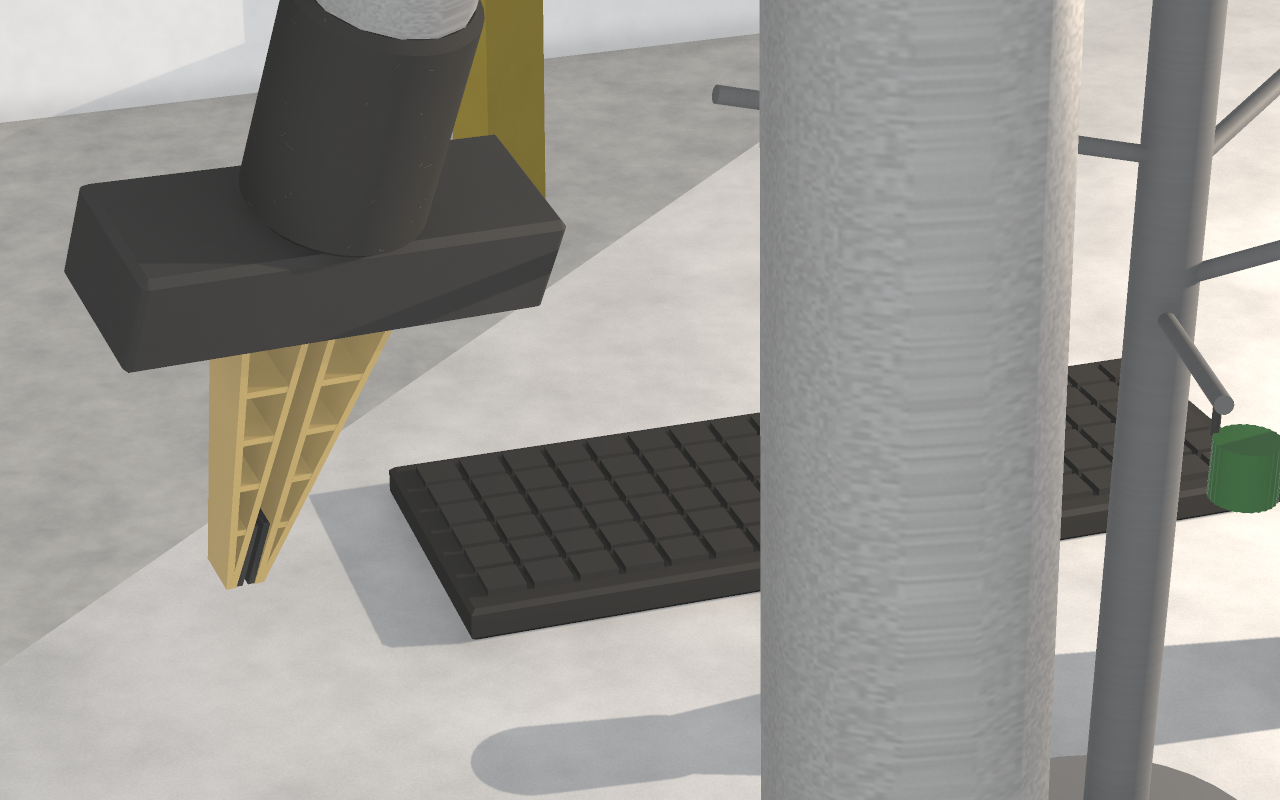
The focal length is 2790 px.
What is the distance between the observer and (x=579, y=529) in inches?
44.76

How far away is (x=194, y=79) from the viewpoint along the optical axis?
3.500 metres

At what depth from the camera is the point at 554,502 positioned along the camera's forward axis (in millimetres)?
1155

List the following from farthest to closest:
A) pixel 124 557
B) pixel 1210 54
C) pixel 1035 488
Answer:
1. pixel 124 557
2. pixel 1210 54
3. pixel 1035 488

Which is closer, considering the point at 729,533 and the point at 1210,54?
the point at 1210,54

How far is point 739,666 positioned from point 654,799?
0.096 meters

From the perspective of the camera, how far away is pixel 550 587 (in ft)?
3.600

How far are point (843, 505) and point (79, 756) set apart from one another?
633 mm

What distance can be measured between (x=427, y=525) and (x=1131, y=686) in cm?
34.7

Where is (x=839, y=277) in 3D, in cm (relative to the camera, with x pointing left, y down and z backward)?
(-3.0, -1.9, -42.2)

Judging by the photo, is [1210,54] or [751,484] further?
[751,484]

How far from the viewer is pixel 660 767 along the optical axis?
100.8cm

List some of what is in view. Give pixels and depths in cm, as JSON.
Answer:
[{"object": "cap", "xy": [1244, 468], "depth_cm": 75.5}]

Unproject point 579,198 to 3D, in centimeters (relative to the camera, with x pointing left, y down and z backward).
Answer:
(7.0, -23.3, -321.7)

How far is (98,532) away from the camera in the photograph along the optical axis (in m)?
2.495

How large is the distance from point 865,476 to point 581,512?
72.3cm

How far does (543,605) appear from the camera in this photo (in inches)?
42.89

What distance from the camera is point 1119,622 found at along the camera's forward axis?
2.931 feet
